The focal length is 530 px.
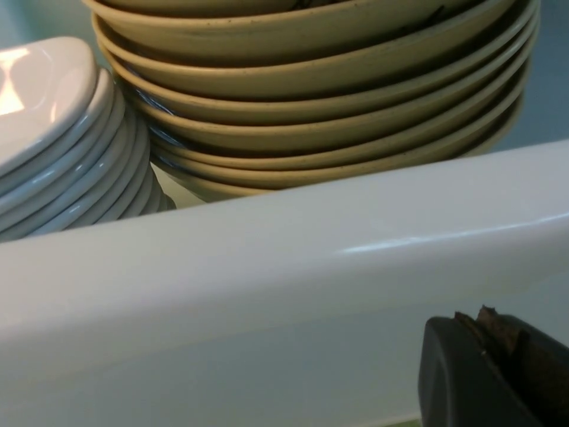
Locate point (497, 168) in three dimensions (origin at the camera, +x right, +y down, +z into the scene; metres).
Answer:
(0.055, -0.012, 0.141)

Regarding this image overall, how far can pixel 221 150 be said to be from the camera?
24.5 cm

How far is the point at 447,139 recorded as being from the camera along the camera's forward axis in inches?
9.61

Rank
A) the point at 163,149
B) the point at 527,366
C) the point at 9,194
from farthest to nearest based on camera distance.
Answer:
the point at 163,149
the point at 9,194
the point at 527,366

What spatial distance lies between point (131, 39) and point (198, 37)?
0.038 metres

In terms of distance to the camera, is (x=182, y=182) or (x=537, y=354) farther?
(x=182, y=182)

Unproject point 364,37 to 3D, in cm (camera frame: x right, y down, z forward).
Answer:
(2.9, -6.5, 20.0)

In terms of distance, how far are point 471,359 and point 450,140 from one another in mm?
163

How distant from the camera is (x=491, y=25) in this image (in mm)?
227

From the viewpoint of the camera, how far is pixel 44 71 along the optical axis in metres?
0.240

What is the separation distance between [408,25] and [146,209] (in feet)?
0.451

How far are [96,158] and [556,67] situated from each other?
0.728 feet

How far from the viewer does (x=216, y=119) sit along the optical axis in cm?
23.2

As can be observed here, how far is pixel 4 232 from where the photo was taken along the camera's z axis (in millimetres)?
192

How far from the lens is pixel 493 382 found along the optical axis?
0.299 feet

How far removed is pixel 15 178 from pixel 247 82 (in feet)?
0.307

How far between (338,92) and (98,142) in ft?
0.324

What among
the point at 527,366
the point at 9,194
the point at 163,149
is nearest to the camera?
the point at 527,366

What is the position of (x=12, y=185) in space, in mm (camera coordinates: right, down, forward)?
(-96, -10, 186)

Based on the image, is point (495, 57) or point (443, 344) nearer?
point (443, 344)

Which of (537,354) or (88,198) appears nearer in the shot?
(537,354)

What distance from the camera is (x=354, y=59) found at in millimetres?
202

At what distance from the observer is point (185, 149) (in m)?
0.251
